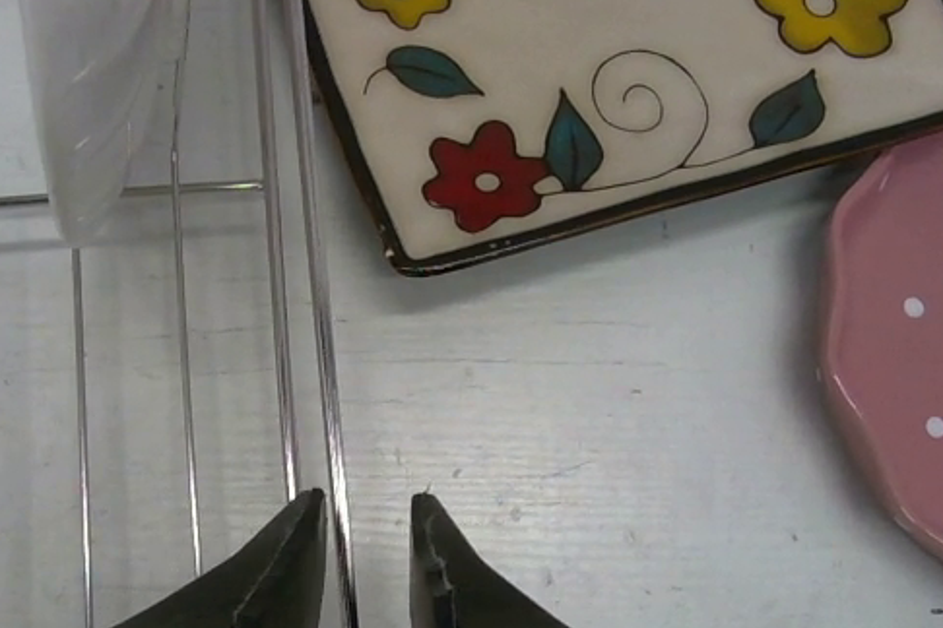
Operator: If the camera pans right, does the pink dotted plate at pixel (922, 299) leave the frame later or earlier than whatever is at the centre right now?
Robot: later
Operator: Suppose the left side of the image were blacked out. Would the part of the dish rack at pixel (63, 425) be hidden?
Robot: yes
